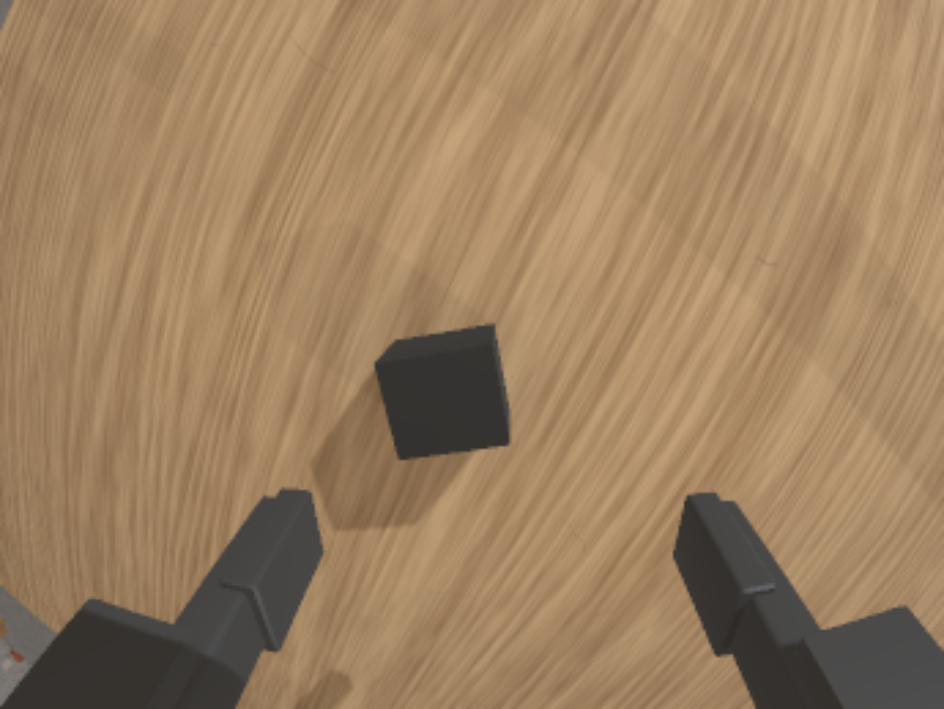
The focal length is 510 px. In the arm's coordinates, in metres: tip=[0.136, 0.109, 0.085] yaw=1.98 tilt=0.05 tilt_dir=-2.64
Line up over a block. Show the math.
Block: at (444, 392)
Where the gripper would land: (500, 407)
Offset right in the picture ≈ -0.017 m
Offset up in the picture ≈ 0.004 m
Picture right, in the arm's axes = (cos(yaw), sin(yaw)) = (cos(1.98), sin(1.98)) = (-0.398, 0.917)
Picture up, in the arm's axes = (-sin(yaw), cos(yaw)) = (-0.917, -0.398)
Move = offset right × picture right + offset up × picture up = -0.017 × (-0.398, 0.917) + 0.004 × (-0.917, -0.398) = (0.003, -0.017) m
Goal = tip + move = (0.136, 0.109) + (0.003, -0.017) = (0.139, 0.092) m
Distance to move = √(0.003² + (-0.017)²) = 0.017 m
Lined up before moving (within 0.02 m)? 0.017 < 0.02, so yes
